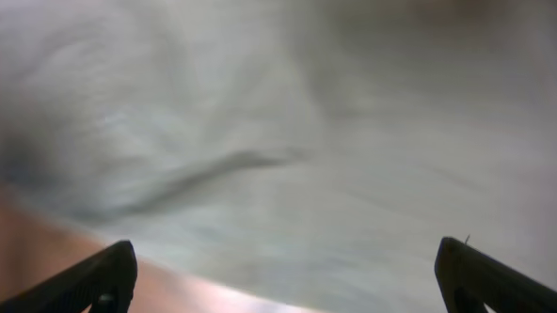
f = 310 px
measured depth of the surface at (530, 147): 8 inches
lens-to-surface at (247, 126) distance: 10 inches
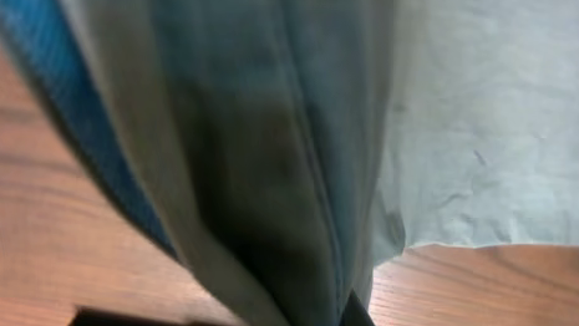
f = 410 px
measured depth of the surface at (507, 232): 13 inches
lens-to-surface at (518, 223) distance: 13 inches
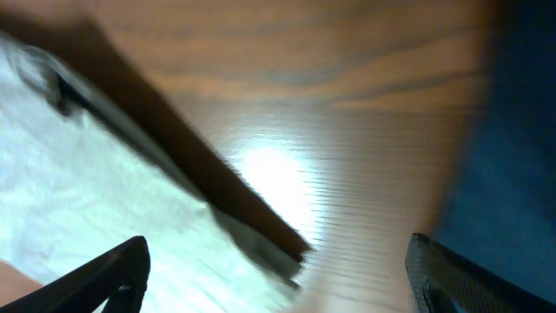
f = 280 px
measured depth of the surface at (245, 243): 10 inches
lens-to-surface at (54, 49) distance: 9 inches
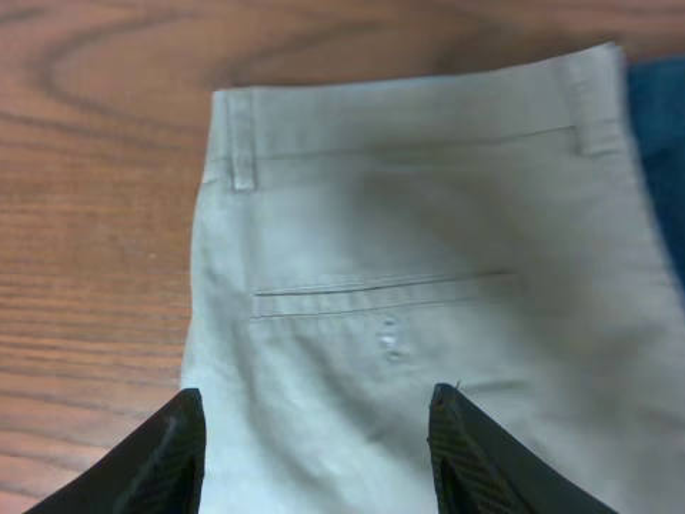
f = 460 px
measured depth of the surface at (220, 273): 9 inches
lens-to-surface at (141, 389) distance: 9 inches
